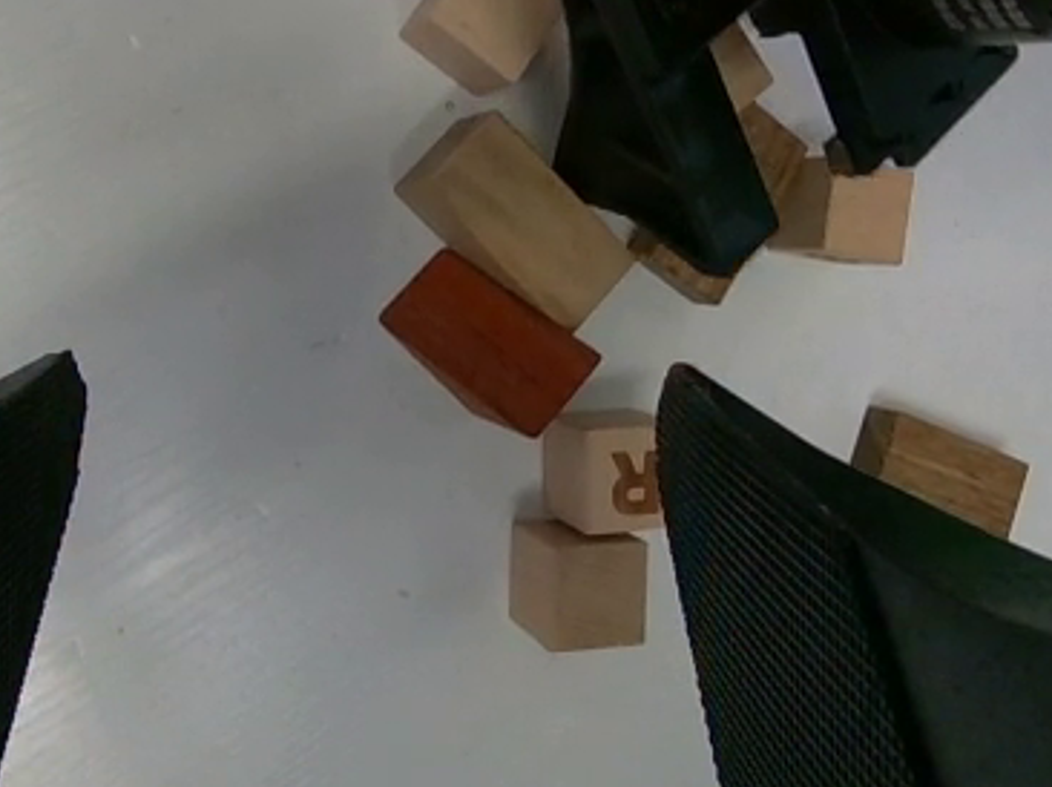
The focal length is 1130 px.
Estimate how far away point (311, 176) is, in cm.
31.7
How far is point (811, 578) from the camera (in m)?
0.091
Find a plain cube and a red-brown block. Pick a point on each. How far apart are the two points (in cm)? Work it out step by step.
Plain cube: at (573, 584), depth ≈ 31.1 cm
Red-brown block: at (504, 360), depth ≈ 30.4 cm
Gap in the image plane ≈ 6.6 cm
Depth gap = 31.1 - 30.4 = 0.7 cm
Distance = √(gap in the image plane² + depth gap²) = √(6.6² + 0.7²) = 6.6 cm
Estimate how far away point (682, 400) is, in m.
0.135
